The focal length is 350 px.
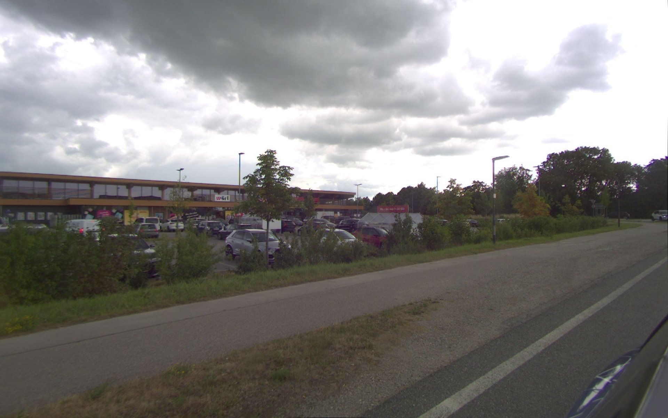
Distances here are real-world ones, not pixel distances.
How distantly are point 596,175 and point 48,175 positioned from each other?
107117mm

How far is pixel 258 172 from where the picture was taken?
14.0 meters

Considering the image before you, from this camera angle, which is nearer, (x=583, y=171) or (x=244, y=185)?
(x=244, y=185)

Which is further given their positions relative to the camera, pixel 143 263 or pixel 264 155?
pixel 264 155

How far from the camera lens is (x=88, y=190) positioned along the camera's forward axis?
60.2 meters

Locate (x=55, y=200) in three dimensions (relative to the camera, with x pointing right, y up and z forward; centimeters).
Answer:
(-4455, 68, 5608)

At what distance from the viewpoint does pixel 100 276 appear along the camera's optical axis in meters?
8.76

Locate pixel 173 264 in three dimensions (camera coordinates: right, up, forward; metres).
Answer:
(-4.86, -1.76, 10.72)

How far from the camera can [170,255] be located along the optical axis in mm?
10726

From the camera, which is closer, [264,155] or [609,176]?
[264,155]

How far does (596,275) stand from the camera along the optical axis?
7982 mm

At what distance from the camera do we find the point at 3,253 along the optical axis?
7.28 meters

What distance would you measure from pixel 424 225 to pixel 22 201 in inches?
2477

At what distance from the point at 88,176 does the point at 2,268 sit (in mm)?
61794

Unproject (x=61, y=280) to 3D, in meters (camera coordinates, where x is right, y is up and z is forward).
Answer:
(-6.45, -1.75, 8.29)

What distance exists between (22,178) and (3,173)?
330cm

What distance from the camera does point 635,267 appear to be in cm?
850

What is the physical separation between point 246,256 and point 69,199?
176 feet

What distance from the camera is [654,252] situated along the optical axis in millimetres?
11834

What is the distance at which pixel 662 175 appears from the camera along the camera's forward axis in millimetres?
76184

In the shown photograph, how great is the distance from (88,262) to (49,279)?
0.87 metres

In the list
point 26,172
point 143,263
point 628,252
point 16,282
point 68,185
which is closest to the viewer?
point 16,282

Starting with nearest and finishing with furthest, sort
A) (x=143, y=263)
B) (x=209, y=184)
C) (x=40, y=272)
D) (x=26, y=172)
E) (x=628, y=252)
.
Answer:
(x=40, y=272) < (x=143, y=263) < (x=628, y=252) < (x=26, y=172) < (x=209, y=184)
